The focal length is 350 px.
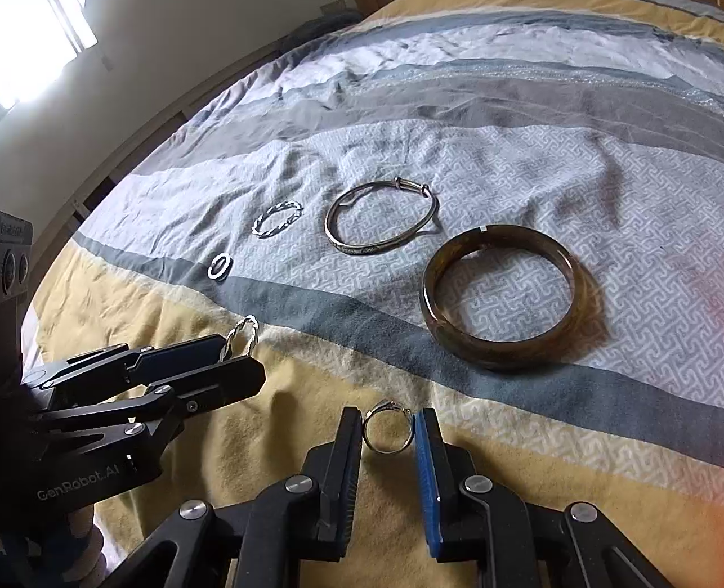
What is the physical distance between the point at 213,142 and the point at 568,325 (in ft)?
2.034

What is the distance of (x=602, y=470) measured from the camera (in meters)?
0.083

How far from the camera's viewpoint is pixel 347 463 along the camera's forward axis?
86 mm

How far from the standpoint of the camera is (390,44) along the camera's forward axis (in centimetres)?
63.7

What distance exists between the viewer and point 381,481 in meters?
0.112

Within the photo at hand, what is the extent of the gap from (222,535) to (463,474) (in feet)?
0.208

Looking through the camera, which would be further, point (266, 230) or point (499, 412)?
point (266, 230)

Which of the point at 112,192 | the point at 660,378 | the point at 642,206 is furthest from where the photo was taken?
the point at 112,192

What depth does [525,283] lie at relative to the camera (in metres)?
0.143

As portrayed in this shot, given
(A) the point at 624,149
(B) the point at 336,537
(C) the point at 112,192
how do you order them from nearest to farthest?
1. (B) the point at 336,537
2. (A) the point at 624,149
3. (C) the point at 112,192

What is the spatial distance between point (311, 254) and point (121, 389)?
5.30 inches

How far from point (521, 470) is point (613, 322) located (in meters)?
0.071

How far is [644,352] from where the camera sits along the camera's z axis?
100 millimetres

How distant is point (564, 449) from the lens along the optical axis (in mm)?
94

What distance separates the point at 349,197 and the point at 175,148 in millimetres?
661

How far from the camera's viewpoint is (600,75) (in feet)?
0.877

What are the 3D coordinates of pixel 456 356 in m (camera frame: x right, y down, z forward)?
(0.038, 0.025, 0.134)

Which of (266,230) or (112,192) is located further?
(112,192)

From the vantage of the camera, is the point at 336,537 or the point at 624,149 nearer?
the point at 336,537

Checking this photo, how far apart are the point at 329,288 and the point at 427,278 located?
2.09 inches

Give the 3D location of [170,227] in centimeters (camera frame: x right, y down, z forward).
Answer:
(-21.7, -8.0, 34.5)

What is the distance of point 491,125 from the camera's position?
0.234 m

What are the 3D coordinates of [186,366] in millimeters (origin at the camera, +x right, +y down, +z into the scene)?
(-95, 36, 166)
